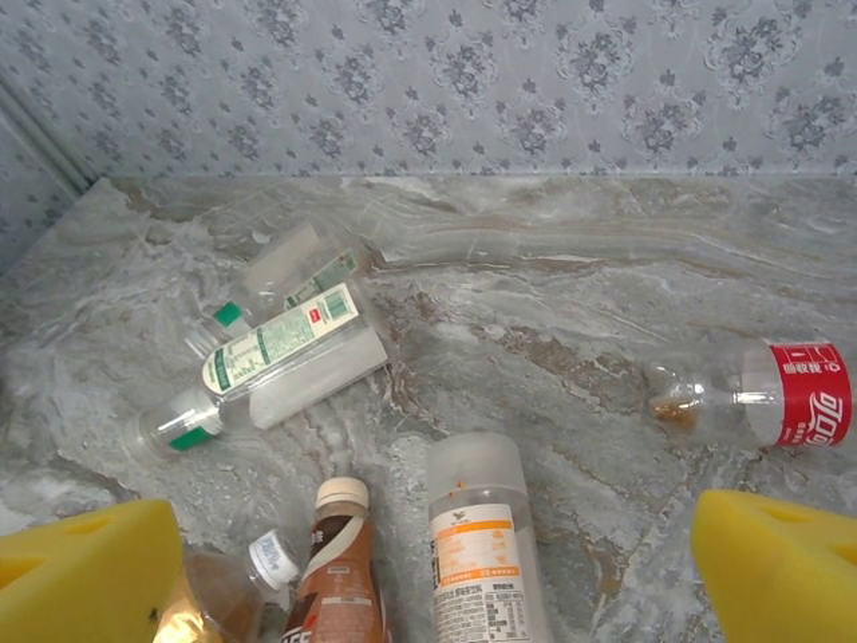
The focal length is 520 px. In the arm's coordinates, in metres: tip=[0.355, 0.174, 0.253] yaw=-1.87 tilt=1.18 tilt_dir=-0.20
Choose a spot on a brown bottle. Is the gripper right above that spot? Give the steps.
Brown bottle: at (342, 578)
Where the gripper would land: below the picture
Error right in the picture ≈ -0.093 m
Error up in the picture ≈ 0.048 m
Picture right, in the arm's axes = (cos(yaw), sin(yaw)) = (cos(-1.87), sin(-1.87)) = (-0.295, -0.956)
Picture up, in the arm's axes = (-sin(yaw), cos(yaw)) = (0.956, -0.295)
Move = error right × picture right + error up × picture up = -0.093 × (-0.295, -0.956) + 0.048 × (0.956, -0.295) = (0.073, 0.075) m
Goal = tip + move = (0.355, 0.174) + (0.073, 0.075) = (0.428, 0.249) m
Length of the move = √(0.073² + 0.075²) = 0.105 m
Lined up (within 0.02 m)? 0.105 ≥ 0.02, so no
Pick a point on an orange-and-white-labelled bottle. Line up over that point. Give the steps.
Orange-and-white-labelled bottle: at (481, 549)
Where the gripper would land: below the picture
Error right in the picture ≈ -0.017 m
Error up in the picture ≈ 0.052 m
Picture right, in the arm's axes = (cos(yaw), sin(yaw)) = (cos(-1.87), sin(-1.87)) = (-0.295, -0.956)
Picture up, in the arm's axes = (-sin(yaw), cos(yaw)) = (0.956, -0.295)
Move = error right × picture right + error up × picture up = -0.017 × (-0.295, -0.956) + 0.052 × (0.956, -0.295) = (0.055, 0.001) m
Goal = tip + move = (0.355, 0.174) + (0.055, 0.001) = (0.410, 0.175) m
Length of the move = √(0.055² + 0.001²) = 0.055 m
Lined up before the move (within 0.02 m)? 0.055 ≥ 0.02, so no
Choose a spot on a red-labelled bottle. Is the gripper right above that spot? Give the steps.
Red-labelled bottle: at (770, 391)
Where the gripper would land: below the picture
Error right in the picture ≈ 0.144 m
Error up in the picture ≈ 0.120 m
Picture right, in the arm's axes = (cos(yaw), sin(yaw)) = (cos(-1.87), sin(-1.87)) = (-0.295, -0.956)
Picture up, in the arm's axes = (-sin(yaw), cos(yaw)) = (0.956, -0.295)
Move = error right × picture right + error up × picture up = 0.144 × (-0.295, -0.956) + 0.120 × (0.956, -0.295) = (0.072, -0.173) m
Goal = tip + move = (0.355, 0.174) + (0.072, -0.173) = (0.427, 0.001) m
Length of the move = √(0.072² + (-0.173)²) = 0.187 m
Lined up (within 0.02 m)? 0.187 ≥ 0.02, so no
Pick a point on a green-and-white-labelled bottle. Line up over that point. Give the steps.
Green-and-white-labelled bottle: at (275, 351)
Where the gripper would land: below the picture
Error right in the picture ≈ -0.148 m
Error up in the picture ≈ 0.191 m
Picture right, in the arm's axes = (cos(yaw), sin(yaw)) = (cos(-1.87), sin(-1.87)) = (-0.295, -0.956)
Picture up, in the arm's axes = (-sin(yaw), cos(yaw)) = (0.956, -0.295)
Move = error right × picture right + error up × picture up = -0.148 × (-0.295, -0.956) + 0.191 × (0.956, -0.295) = (0.226, 0.085) m
Goal = tip + move = (0.355, 0.174) + (0.226, 0.085) = (0.581, 0.259) m
Length of the move = √(0.226² + 0.085²) = 0.241 m
Lined up before the move (within 0.02 m)? 0.241 ≥ 0.02, so no
